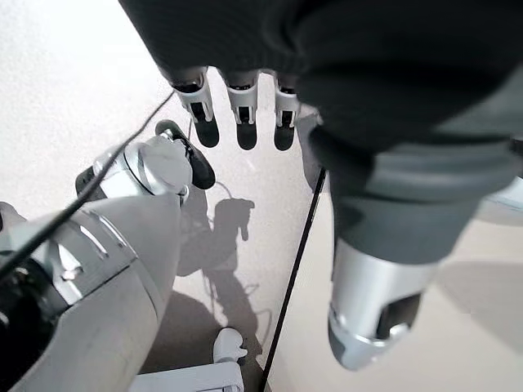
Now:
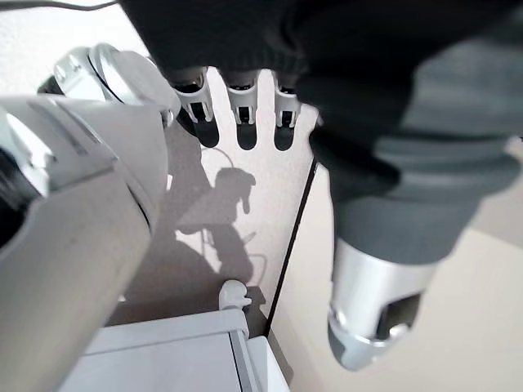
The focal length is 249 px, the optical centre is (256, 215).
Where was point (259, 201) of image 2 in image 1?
[257, 247]
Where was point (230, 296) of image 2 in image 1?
[225, 346]
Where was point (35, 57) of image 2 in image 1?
[56, 118]
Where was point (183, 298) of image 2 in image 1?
[176, 347]
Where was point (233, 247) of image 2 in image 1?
[230, 292]
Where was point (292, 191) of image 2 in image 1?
[290, 238]
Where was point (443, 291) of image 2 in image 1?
[441, 354]
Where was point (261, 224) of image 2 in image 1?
[259, 269]
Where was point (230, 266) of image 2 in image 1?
[227, 313]
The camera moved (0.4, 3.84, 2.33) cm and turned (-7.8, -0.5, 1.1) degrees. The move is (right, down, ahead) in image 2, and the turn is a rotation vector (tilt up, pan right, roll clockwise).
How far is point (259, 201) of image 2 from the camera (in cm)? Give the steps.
Same point in image 1: (257, 247)
Lens distortion: small
With the camera's turn undone = (257, 247) rotated by (7.8, 0.5, -1.1) degrees = (259, 213)
Parallax in y = 213 - 201 = 12 px
Pixels from centre = 213 - 215 = -2 px
Depth = (focal length * move down - pixels from centre * move ahead) / parallax = (249 * 3.84 - (-2) * 2.33) / 12 = (956.16 - (-4.66)) / 12 = 960.82 / 12 = 80.1 cm
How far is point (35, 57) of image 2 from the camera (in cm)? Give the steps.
Same point in image 1: (56, 118)
Lens distortion: too large to triangulate
Estimated depth ≈ 52.3 cm
